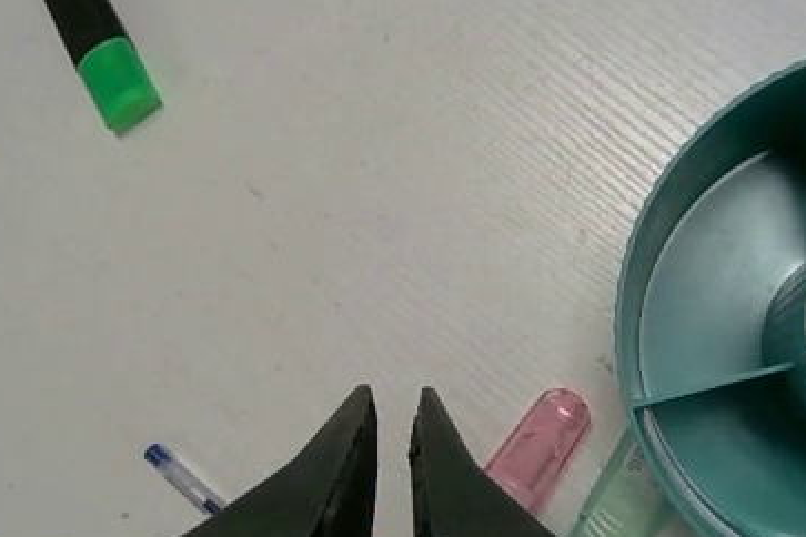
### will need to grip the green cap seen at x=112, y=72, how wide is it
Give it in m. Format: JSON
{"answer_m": 0.026}

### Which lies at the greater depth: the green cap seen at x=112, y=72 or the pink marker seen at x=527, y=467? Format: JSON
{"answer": "green cap"}

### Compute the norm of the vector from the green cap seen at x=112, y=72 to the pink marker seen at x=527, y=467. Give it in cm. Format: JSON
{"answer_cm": 24.2}

